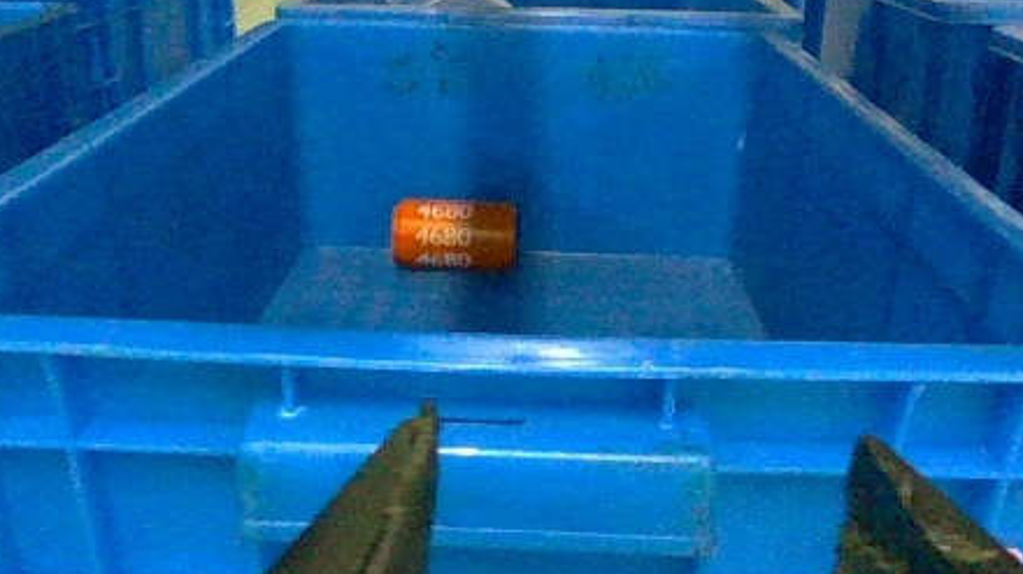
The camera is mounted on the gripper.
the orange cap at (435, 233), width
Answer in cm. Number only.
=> 4.4
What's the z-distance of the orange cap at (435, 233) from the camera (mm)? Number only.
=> 601
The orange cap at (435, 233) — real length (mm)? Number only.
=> 80
